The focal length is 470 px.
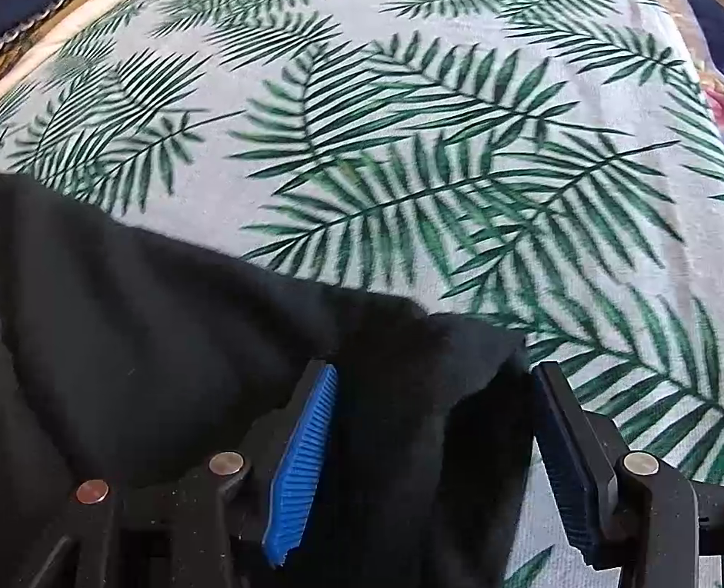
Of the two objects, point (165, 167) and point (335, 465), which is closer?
point (335, 465)

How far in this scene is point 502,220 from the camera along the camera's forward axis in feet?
0.475

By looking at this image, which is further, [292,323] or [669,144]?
[669,144]

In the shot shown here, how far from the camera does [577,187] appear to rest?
5.84 inches

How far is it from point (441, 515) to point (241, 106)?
18.4 centimetres

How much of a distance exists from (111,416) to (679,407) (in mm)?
148

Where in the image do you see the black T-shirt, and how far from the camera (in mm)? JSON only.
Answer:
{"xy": [129, 328], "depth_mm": 129}

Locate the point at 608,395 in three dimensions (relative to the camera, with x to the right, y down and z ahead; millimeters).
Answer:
(61, 27, 108)

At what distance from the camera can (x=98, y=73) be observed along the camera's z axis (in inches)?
10.00

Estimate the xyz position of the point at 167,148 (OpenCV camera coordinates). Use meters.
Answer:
(-0.088, -0.062, 0.195)

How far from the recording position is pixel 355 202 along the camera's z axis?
0.158 meters

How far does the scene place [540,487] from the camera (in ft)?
0.329

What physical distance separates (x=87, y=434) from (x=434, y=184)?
132mm

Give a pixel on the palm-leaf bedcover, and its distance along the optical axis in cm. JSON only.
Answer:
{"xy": [437, 113], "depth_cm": 17.8}

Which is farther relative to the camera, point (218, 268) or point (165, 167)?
point (165, 167)

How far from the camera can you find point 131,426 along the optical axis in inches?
4.46

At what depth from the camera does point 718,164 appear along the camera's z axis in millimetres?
147

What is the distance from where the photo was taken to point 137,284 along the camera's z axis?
0.137m

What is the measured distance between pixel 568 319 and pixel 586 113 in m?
0.098
